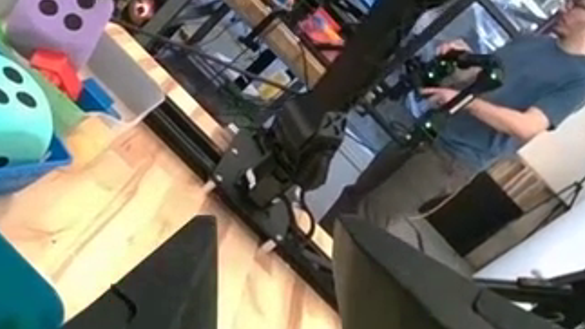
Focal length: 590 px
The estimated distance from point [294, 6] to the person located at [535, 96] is 0.90 meters.
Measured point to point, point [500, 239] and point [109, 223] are 4.64 meters apart.
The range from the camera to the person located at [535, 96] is 2.13 meters.
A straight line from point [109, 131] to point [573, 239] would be 4.33 meters long.
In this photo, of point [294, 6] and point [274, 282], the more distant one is point [294, 6].
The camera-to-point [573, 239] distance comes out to 4.28 meters.
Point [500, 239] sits 4.79 meters from the camera.
